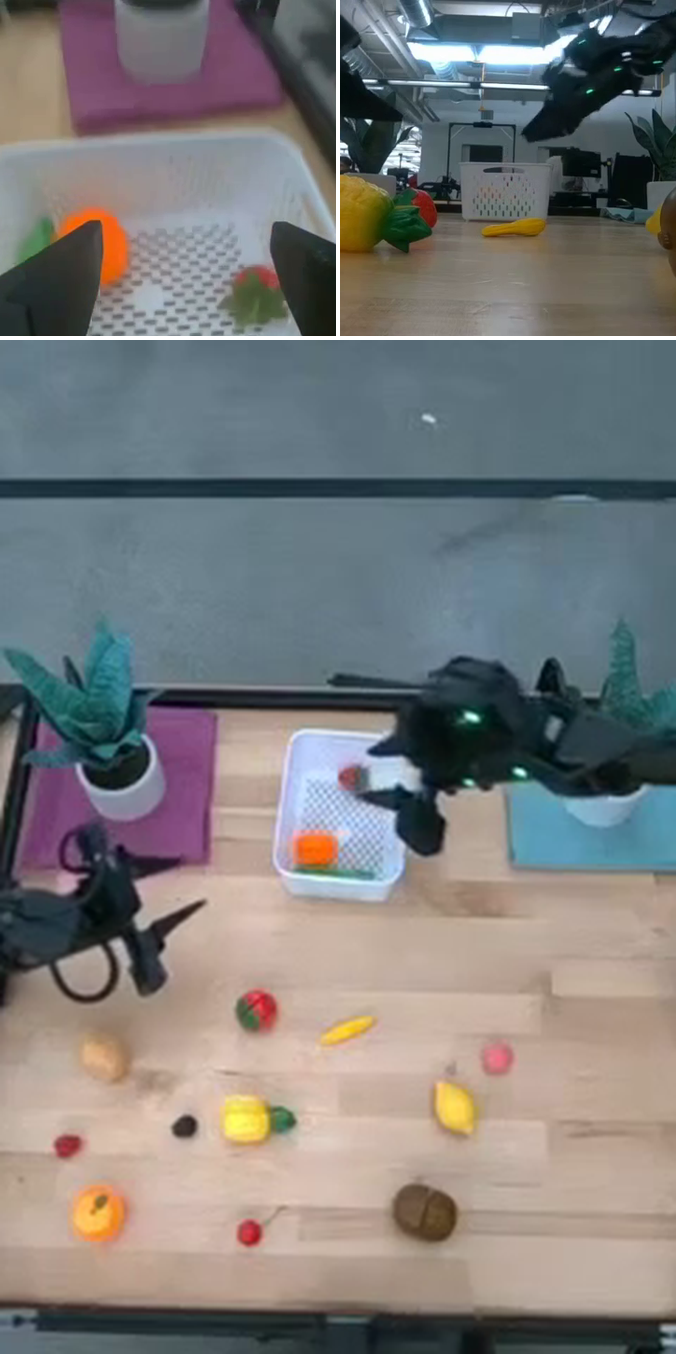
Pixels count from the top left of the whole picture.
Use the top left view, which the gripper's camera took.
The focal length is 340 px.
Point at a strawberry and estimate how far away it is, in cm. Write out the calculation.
Pixel: (254, 290)
Edge pixels: (243, 269), (260, 324)
Size in the image = sqrt((260 - 243)^2 + (324 - 269)^2) = 58 px
Physical size: about 4.0 cm
Depth = focal length * physical size / size in the image = 340 * 4.0 / 58 = 23.4 cm
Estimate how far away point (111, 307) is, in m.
0.238
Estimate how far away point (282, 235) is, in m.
0.097
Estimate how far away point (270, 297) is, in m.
0.228
